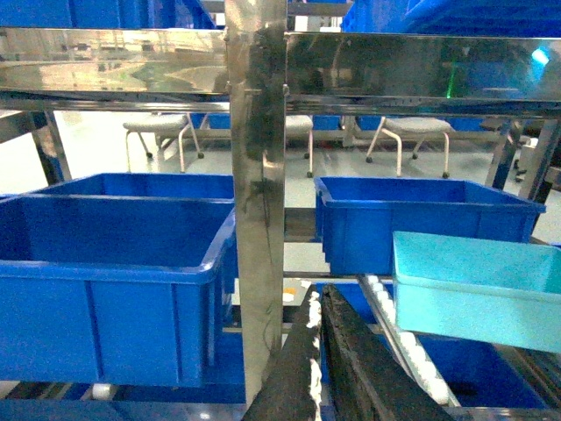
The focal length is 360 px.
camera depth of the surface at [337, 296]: 3.6 in
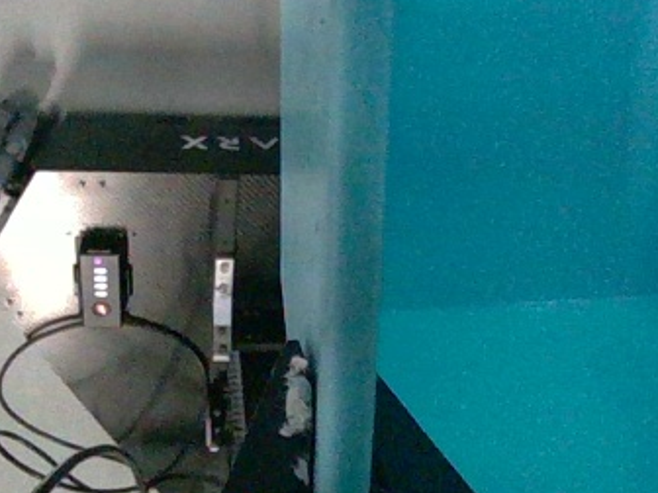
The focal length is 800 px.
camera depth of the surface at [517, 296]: 8.4 in
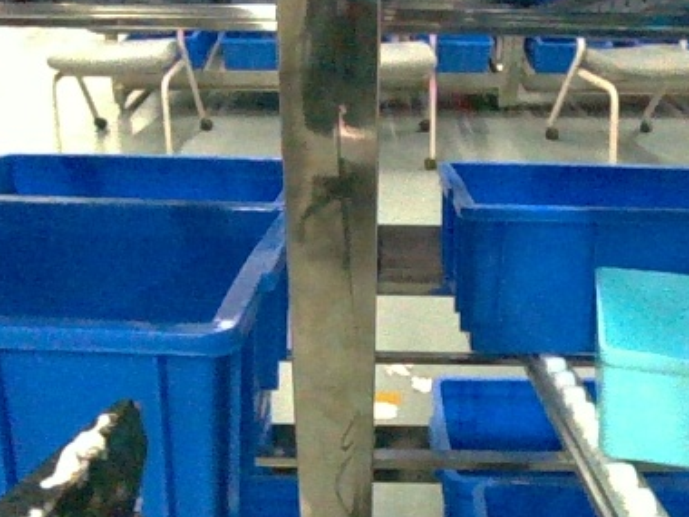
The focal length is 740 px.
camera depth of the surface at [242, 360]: 20.5 in
